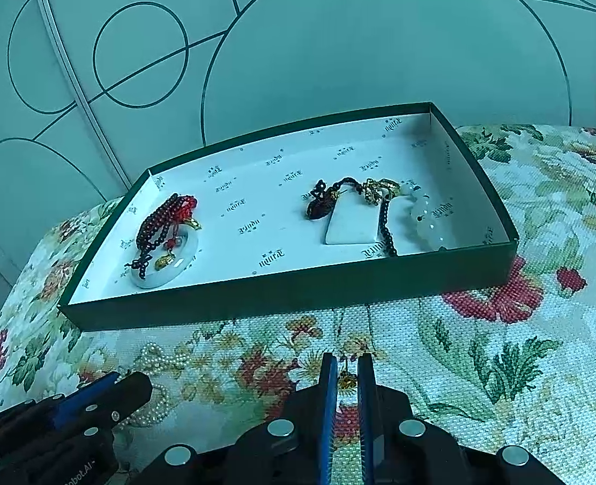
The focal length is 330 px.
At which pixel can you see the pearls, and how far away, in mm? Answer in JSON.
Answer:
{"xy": [160, 360], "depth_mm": 192}

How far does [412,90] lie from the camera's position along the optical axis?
0.339 m

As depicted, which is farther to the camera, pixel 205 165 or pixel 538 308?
pixel 205 165

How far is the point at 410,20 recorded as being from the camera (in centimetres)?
28.5

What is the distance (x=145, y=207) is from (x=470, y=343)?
0.353 metres

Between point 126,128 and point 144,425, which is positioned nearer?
point 144,425

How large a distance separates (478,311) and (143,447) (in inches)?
8.12

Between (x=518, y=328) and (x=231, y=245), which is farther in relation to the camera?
(x=231, y=245)

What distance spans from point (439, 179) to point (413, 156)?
0.045m

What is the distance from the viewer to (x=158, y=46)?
0.332m

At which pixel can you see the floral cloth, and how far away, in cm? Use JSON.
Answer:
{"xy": [589, 366], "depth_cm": 10.7}

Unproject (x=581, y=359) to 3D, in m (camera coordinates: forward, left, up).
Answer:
(0.112, -0.141, -0.055)

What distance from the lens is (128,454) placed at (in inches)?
5.83

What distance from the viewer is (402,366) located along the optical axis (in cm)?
14.7

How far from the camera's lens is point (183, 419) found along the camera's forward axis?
0.517 feet

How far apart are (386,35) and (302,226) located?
24.0 centimetres

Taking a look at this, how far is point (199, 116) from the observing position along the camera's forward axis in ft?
1.299

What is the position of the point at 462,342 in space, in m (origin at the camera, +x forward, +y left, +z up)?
(0.144, -0.082, -0.049)

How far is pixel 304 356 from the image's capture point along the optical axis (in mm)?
168
